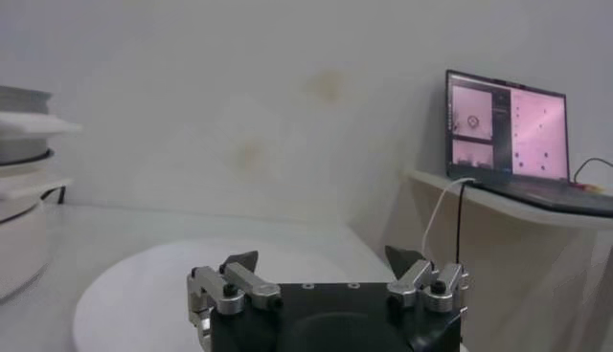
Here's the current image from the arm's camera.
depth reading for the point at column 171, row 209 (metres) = 0.69
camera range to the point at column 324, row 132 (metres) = 0.73
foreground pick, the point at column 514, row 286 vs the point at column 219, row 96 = point at column 219, row 96
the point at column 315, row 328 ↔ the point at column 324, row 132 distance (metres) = 0.62
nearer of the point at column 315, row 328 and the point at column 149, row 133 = point at column 315, row 328
